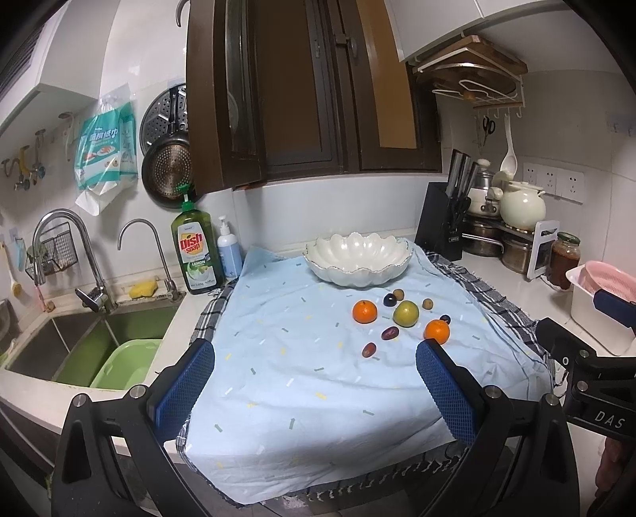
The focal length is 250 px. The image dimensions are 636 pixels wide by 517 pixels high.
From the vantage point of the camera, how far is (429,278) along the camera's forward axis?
0.549 m

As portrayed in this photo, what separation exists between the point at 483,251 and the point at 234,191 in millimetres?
794

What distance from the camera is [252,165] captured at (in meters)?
0.555

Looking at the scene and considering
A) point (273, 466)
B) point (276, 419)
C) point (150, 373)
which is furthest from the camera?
point (150, 373)

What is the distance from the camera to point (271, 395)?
11.60 inches

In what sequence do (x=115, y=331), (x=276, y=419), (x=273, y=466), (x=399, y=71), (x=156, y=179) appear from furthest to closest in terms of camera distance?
1. (x=399, y=71)
2. (x=115, y=331)
3. (x=156, y=179)
4. (x=276, y=419)
5. (x=273, y=466)

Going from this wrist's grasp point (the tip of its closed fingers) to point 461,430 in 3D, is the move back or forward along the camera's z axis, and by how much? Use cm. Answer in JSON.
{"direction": "back", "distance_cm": 7.0}

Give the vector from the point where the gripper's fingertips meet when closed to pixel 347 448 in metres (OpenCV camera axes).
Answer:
(0.036, 0.163, 0.088)

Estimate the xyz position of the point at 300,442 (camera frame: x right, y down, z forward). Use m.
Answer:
(-0.017, 0.197, 0.229)

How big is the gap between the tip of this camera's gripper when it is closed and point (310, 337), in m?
0.293

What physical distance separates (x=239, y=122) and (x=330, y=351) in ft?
1.946

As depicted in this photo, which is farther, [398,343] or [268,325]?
[268,325]

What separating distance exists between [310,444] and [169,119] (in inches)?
30.98

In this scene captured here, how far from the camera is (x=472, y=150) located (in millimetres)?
687

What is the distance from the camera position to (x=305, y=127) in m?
0.741

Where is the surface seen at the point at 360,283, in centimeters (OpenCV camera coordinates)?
(9.9, 2.9, 52.8)

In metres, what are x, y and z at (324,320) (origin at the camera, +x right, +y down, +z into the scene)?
(0.018, 0.095, 0.454)

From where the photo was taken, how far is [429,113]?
0.708 m

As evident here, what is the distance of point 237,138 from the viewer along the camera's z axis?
0.560 m

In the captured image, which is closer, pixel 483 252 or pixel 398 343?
pixel 398 343

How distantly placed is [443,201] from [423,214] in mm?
114

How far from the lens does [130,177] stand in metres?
0.527

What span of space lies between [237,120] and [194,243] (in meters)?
0.345

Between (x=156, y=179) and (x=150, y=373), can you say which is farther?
(x=156, y=179)

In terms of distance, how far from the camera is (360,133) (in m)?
0.701

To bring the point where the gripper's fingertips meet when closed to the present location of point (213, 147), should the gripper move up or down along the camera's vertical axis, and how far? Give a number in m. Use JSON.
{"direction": "up", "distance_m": 0.243}

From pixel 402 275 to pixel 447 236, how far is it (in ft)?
0.663
